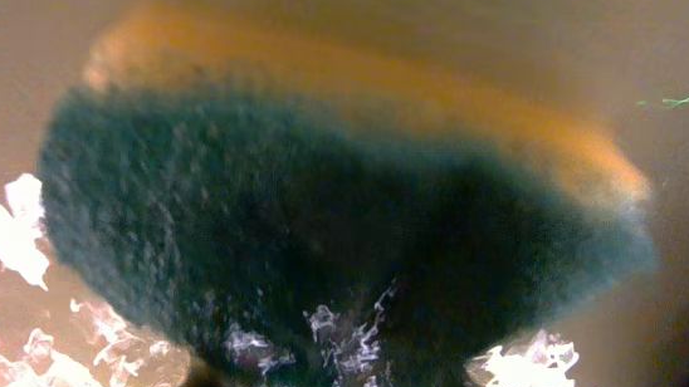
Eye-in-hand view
Query: distance camera the spot at pixel [578, 297]
(a) 13mm
(b) 91mm
(c) 48mm
(d) 25mm
Result: b
Query: Find the real distance, not the image one, between the spot at pixel [270, 200] and the spot at pixel [578, 297].
(a) 71mm
(b) 34mm
Result: a
Query: Along the viewing direction, how far away is the spot at pixel [278, 302]?
(a) 39mm
(b) 80mm
(c) 19mm
(d) 165mm
Result: b
Query: Say how far the spot at pixel [459, 151] is from the spot at pixel [278, 302].
(a) 45mm
(b) 83mm
(c) 151mm
Result: a
Query: Find the distance between the spot at pixel [640, 273] and the spot at pixel [110, 113].
(a) 112mm
(b) 162mm
Result: a
Query: i need the depth for the spot at pixel [254, 256]
(a) 154mm
(b) 78mm
(c) 40mm
(d) 303mm
Result: b
Query: What depth would a depth sensor at the camera report for the spot at pixel [110, 113]?
(a) 72mm
(b) 41mm
Result: a
Query: Estimate the camera's range to the spot at pixel [459, 151].
(a) 77mm
(b) 117mm
Result: a
